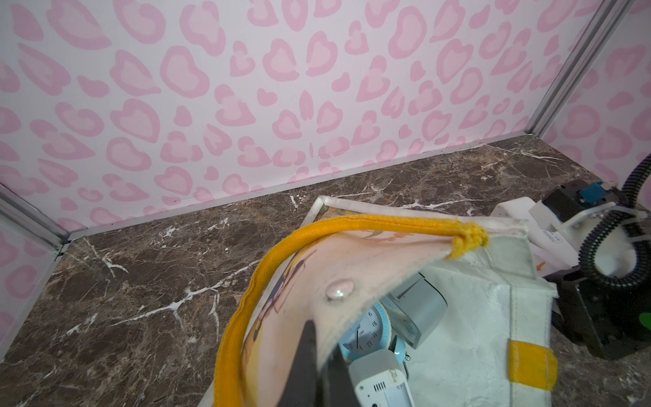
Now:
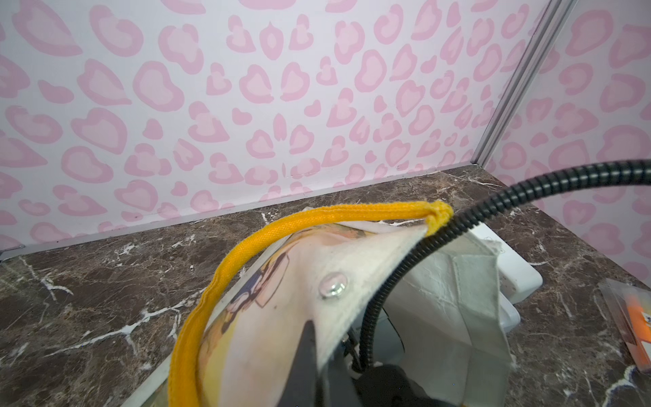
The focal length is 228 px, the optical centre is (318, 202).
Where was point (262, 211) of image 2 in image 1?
[291, 193]
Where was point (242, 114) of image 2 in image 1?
[267, 94]
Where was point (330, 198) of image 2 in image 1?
[359, 178]
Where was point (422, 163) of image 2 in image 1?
[464, 136]
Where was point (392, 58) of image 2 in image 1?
[434, 14]
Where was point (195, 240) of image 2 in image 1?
[229, 223]
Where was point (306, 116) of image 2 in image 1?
[333, 92]
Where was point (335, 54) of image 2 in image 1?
[366, 17]
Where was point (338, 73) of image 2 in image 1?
[369, 39]
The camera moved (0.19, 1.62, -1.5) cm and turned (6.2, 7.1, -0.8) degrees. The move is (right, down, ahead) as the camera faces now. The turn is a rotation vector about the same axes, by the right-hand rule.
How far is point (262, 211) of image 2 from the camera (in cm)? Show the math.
In image 1: (291, 193)
Lens distortion: small
Without the rotation = (291, 193) rotated by (-6.2, -7.1, 0.8) degrees = (262, 217)
Parallax in y = 217 − 211 = 6 px, too small to triangulate
Depth ≈ 51.9 cm
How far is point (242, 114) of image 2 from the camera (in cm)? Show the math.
In image 1: (267, 94)
Lens distortion: small
Without the rotation = (267, 94) rotated by (-6.2, -7.1, 0.8) degrees = (241, 119)
Parallax in y = 119 − 114 = 5 px, too small to triangulate
Depth ≈ 43.8 cm
